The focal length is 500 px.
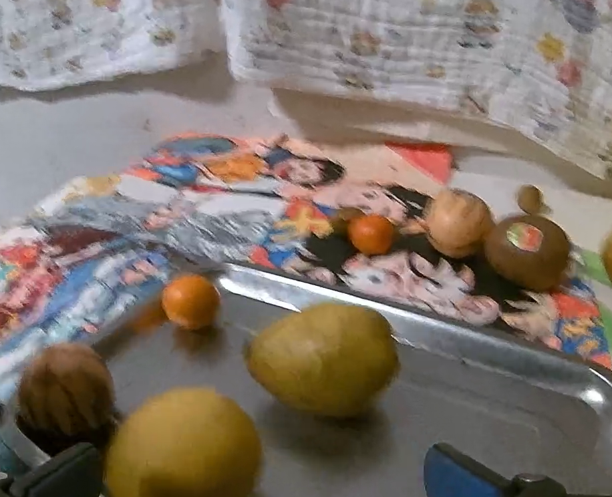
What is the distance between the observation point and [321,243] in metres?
0.407

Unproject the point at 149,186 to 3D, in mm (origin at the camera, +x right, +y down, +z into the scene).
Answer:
(-166, -70, 516)

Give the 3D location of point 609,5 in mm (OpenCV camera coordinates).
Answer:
(297, -249, 381)

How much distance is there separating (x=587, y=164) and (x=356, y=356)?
407 mm

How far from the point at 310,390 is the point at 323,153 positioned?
0.415m

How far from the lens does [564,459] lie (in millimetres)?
203

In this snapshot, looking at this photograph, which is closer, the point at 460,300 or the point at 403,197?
the point at 460,300

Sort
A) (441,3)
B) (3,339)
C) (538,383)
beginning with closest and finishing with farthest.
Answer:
(538,383)
(3,339)
(441,3)

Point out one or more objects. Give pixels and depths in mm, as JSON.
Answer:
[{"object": "kiwi", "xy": [528, 252], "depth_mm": 323}, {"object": "tray", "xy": [558, 375], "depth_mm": 245}]

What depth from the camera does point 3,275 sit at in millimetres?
371

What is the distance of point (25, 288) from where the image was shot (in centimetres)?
35.8

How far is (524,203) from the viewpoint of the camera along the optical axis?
46.1cm

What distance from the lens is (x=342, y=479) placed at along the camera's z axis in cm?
20.6

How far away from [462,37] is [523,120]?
105 mm

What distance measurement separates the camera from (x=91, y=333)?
28.8 cm

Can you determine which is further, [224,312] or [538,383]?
[224,312]

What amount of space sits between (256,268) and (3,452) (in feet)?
0.675

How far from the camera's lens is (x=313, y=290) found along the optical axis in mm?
325
